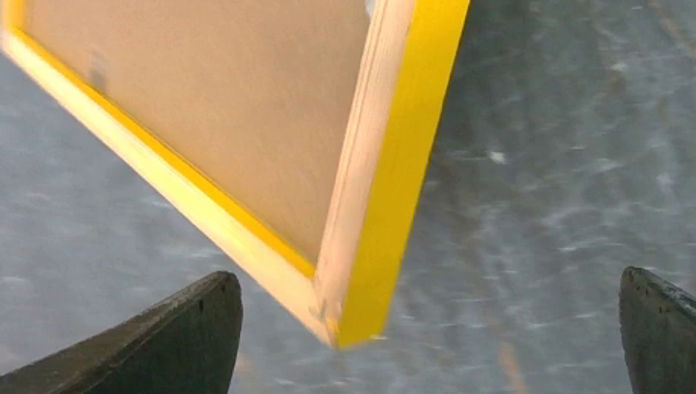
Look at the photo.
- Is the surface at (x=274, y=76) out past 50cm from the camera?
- No.
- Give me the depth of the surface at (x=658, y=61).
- I'd say 21.3cm.
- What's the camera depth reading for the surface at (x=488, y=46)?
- Close to 25.1cm.
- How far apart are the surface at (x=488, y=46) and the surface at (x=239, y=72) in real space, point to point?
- Estimated: 9.4cm.
